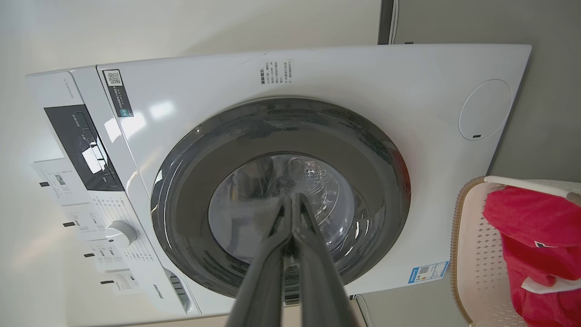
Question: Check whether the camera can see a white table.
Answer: no

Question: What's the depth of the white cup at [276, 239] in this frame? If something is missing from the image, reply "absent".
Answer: absent

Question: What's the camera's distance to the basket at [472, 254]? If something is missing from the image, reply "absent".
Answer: approximately 0.394 m

